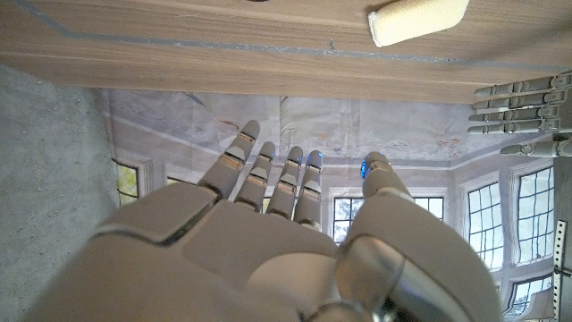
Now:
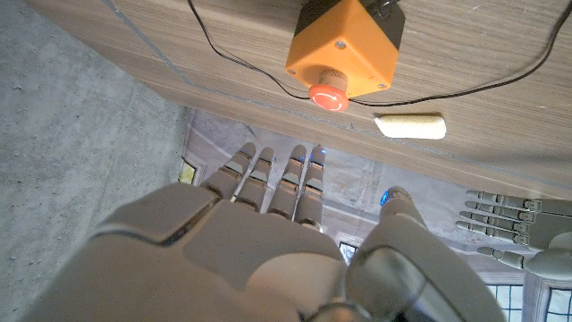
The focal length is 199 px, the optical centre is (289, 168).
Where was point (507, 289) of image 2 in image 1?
[487, 189]
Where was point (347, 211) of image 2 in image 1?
[335, 163]
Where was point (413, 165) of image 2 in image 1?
[394, 92]
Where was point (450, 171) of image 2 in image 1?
[434, 86]
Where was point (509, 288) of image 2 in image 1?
[489, 188]
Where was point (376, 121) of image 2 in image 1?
[371, 19]
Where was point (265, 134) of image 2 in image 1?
[217, 100]
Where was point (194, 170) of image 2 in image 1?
[135, 171]
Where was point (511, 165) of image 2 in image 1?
[510, 54]
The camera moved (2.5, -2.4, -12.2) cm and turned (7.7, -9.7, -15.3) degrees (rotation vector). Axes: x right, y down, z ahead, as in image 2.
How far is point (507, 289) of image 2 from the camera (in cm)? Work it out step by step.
Same point in image 1: (487, 189)
Lens distortion: small, but non-square pixels can throw off triangulation
Estimated depth: about 71.4 cm
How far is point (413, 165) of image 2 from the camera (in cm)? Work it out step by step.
Same point in image 1: (394, 92)
Lens distortion: small, but non-square pixels can throw off triangulation
Estimated depth: about 66.2 cm
